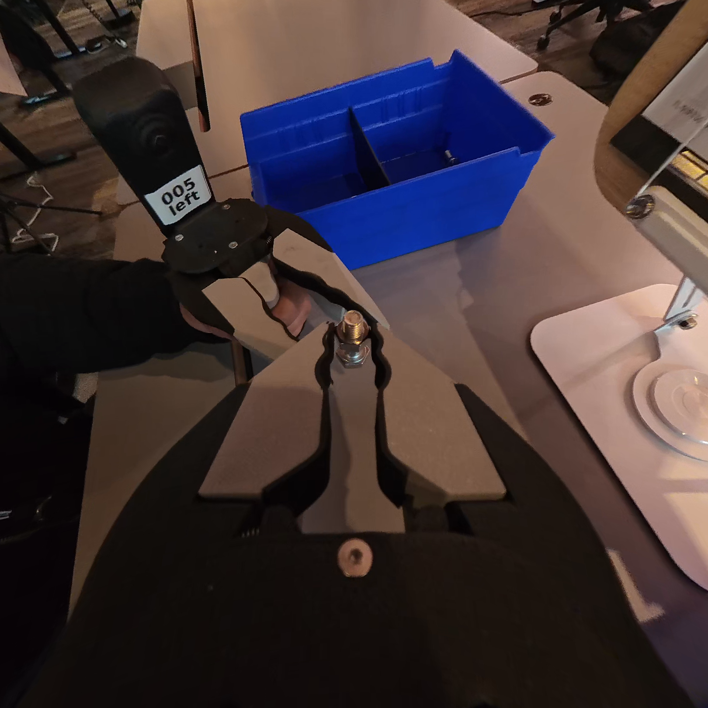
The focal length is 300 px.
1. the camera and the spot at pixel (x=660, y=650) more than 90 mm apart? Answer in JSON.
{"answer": true}
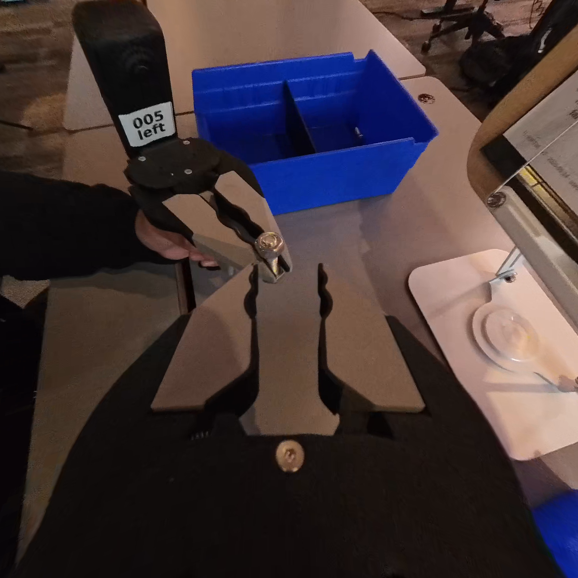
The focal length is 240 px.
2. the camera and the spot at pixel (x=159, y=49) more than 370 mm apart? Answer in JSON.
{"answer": false}
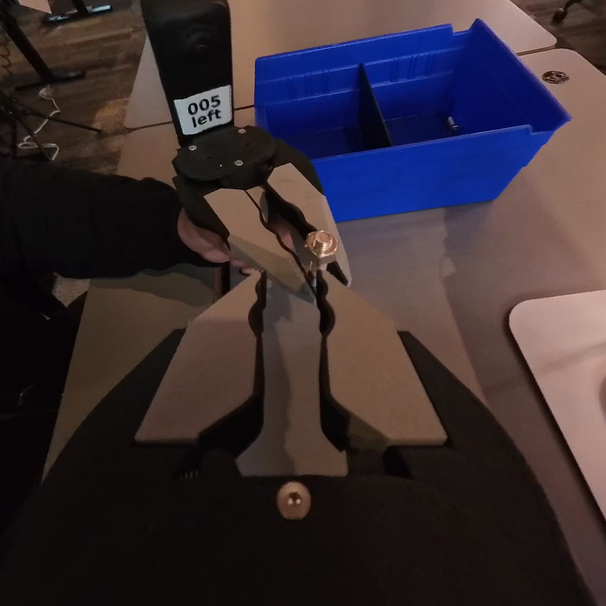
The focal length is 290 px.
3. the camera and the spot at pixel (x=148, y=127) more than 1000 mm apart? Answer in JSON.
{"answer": false}
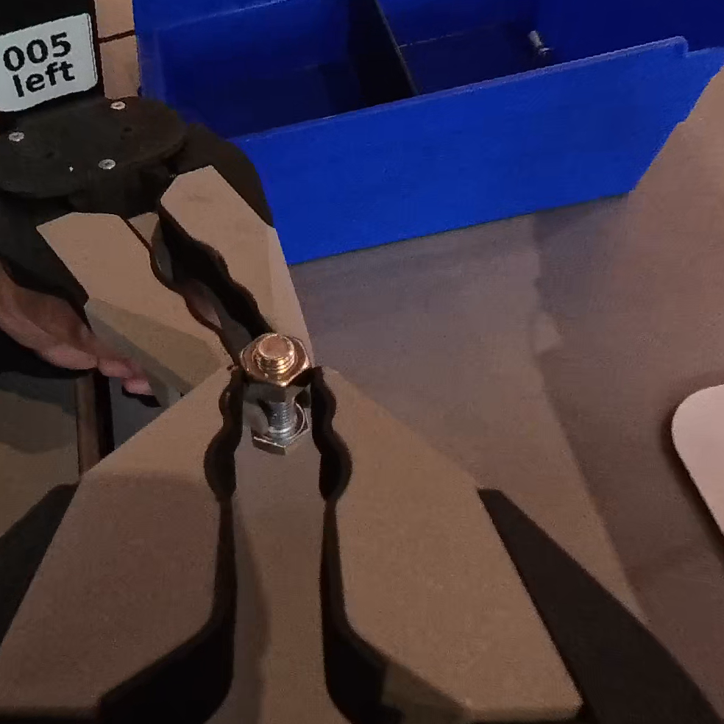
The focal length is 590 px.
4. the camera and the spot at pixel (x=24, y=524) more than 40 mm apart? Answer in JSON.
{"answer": true}
